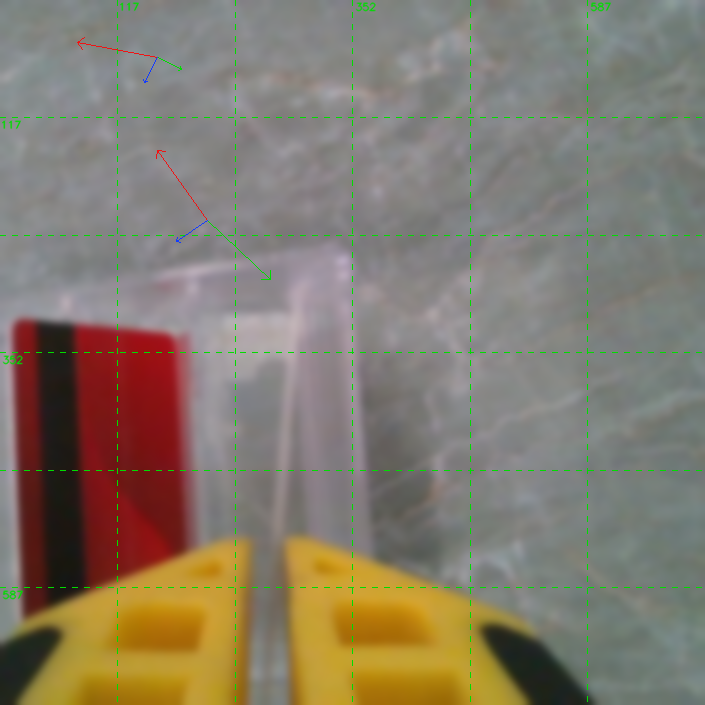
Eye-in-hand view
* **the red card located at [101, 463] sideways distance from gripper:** Left by 0.040 m
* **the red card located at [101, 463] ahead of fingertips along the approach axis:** 0.043 m
